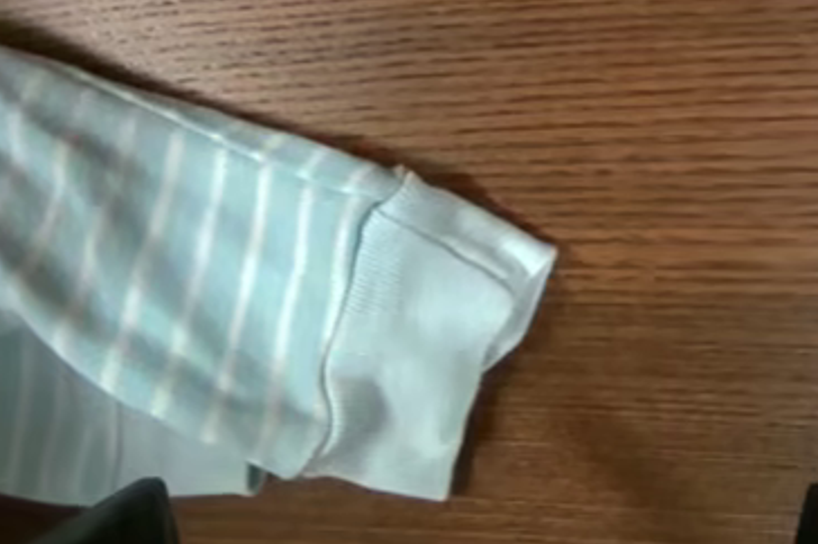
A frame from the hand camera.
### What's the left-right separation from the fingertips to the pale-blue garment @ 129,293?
Left: 3.4 in

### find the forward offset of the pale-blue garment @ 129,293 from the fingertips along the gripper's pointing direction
3.0 in

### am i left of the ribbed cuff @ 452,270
No

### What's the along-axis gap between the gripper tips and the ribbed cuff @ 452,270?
2.7 in

